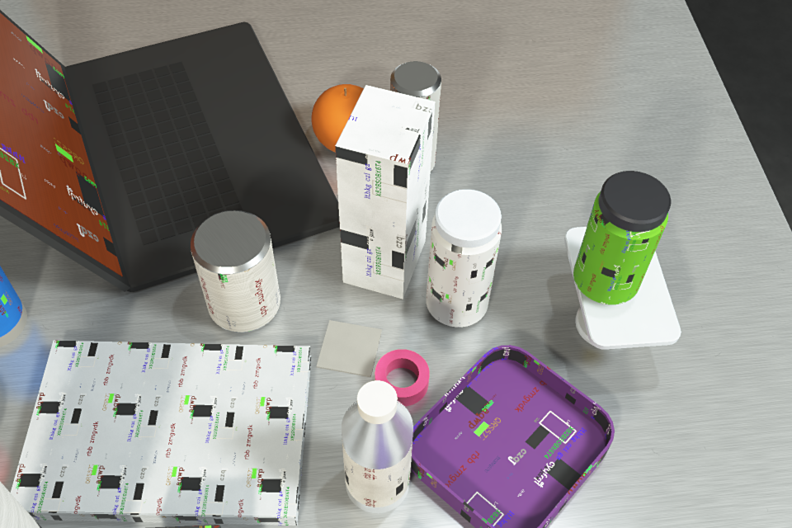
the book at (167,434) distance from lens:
80.5 centimeters.
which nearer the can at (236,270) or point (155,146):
The can at (236,270).
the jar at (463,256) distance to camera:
79.6 centimeters.
